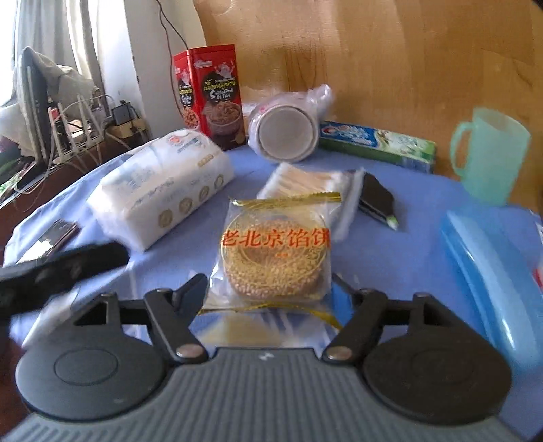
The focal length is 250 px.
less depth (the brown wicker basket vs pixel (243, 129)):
brown wicker basket not found
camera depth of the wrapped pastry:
133 mm
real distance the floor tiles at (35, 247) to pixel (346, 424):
no floor tiles in this image
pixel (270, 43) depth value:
406 mm
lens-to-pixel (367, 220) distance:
210 mm
